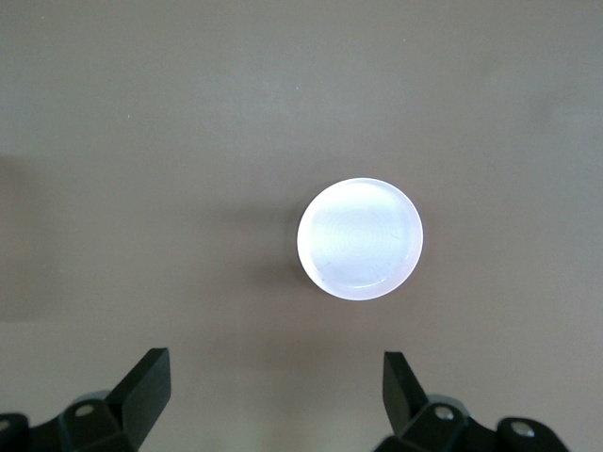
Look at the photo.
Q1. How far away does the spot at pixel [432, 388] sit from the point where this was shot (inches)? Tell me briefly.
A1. About 24.0 inches.

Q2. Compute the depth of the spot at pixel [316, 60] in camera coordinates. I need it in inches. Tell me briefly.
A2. The depth is 19.9 inches.

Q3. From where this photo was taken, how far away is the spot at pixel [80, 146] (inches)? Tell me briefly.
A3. Roughly 20.6 inches from the viewpoint.

